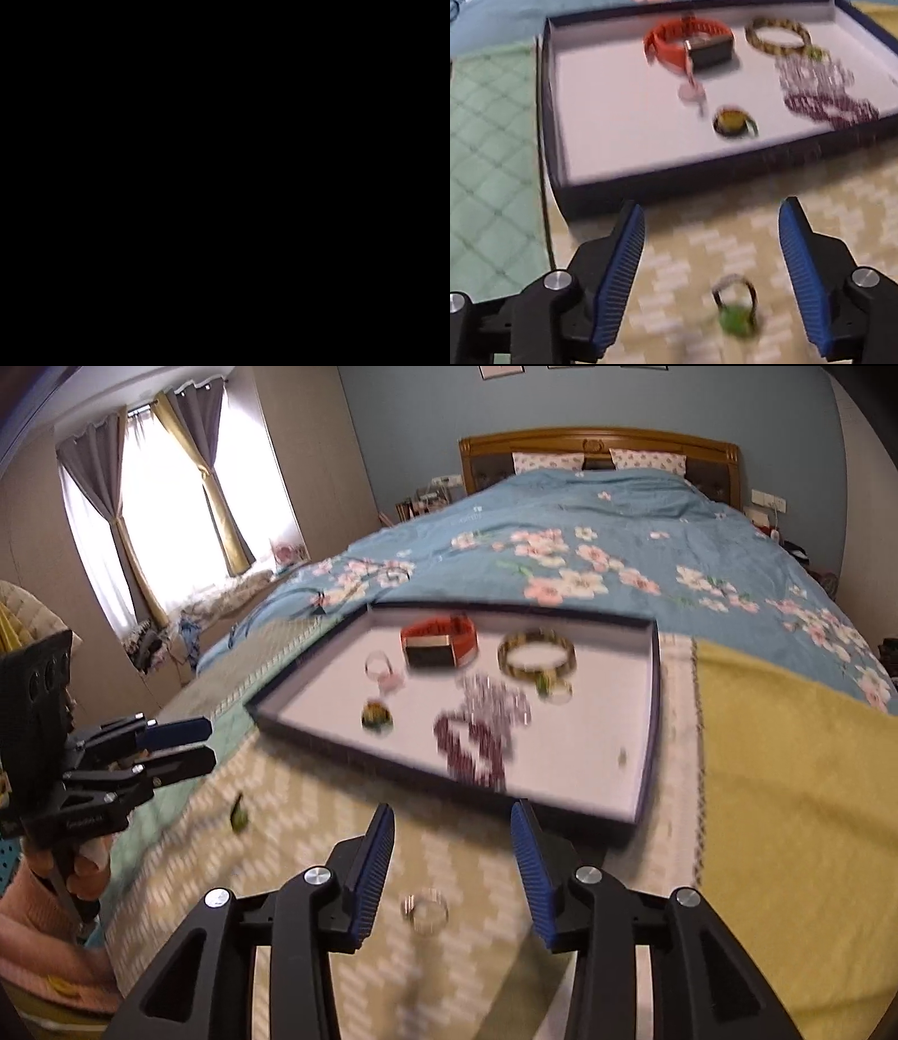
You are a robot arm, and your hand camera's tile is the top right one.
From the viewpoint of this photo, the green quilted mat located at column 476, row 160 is 21.8 cm away.
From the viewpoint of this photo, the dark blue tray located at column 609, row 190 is 18.0 cm away.
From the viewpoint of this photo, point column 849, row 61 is 30.0 cm away.
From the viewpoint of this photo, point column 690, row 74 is 26.5 cm away.
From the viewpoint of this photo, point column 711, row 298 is 16.9 cm away.
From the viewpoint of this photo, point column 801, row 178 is 21.5 cm away.
